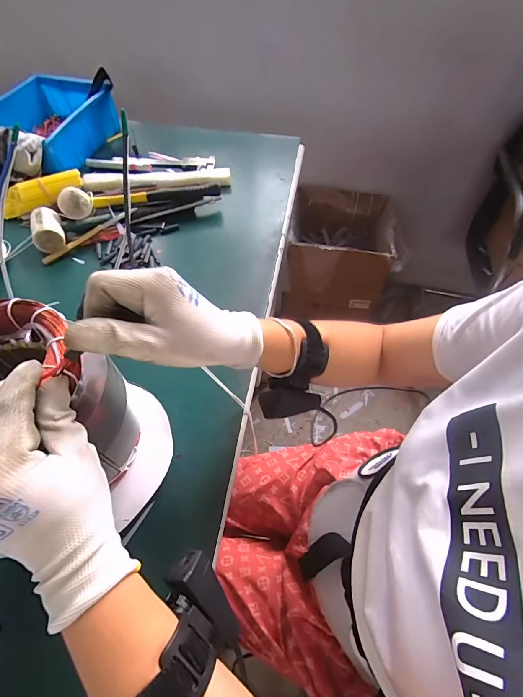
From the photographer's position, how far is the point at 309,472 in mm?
552

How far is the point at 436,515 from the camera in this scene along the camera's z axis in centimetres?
22.7

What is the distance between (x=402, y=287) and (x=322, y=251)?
0.745 metres

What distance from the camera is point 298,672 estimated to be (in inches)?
16.33

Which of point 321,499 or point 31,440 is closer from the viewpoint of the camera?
point 31,440

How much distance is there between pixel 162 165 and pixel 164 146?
0.194 m

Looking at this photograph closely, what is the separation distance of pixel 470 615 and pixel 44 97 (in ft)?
3.997

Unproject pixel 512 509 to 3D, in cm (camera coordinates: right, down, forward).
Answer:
(15.1, 9.7, 18.7)

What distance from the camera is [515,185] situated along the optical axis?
1004 millimetres

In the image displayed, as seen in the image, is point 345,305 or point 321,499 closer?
point 321,499

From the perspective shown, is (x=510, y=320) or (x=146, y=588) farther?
(x=510, y=320)

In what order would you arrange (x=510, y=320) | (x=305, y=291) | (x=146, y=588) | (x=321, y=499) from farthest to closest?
(x=305, y=291) → (x=321, y=499) → (x=510, y=320) → (x=146, y=588)

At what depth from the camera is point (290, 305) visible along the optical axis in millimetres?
1298

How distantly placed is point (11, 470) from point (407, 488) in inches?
10.97

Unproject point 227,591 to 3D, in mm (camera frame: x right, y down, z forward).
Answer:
(-52, 378, 487)

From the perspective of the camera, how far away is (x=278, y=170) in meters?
0.782

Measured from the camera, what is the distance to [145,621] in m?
0.196

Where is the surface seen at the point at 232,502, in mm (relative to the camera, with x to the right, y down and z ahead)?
(-51, 280, 575)

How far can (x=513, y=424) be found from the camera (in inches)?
8.25

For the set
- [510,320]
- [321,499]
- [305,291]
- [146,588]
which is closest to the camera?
[146,588]

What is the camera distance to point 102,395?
29.0 centimetres

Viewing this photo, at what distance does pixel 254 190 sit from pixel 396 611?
0.757m

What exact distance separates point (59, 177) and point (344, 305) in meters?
1.002
